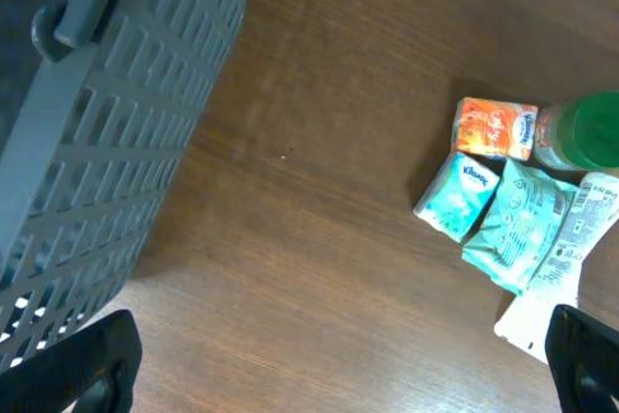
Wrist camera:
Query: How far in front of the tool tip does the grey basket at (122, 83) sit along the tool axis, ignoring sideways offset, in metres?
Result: 0.143 metres.
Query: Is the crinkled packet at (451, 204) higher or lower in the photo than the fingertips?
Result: Higher.
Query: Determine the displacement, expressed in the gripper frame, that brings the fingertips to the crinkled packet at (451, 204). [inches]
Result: Right: 3.9 inches, then down: 4.6 inches, then forward: 10.7 inches.
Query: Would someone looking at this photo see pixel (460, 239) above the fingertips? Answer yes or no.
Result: Yes.
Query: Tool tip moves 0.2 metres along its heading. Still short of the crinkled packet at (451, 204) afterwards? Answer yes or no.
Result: Yes.
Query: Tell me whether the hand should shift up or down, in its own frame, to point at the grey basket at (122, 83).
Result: Up.
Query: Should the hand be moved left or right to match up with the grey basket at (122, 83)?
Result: Left.
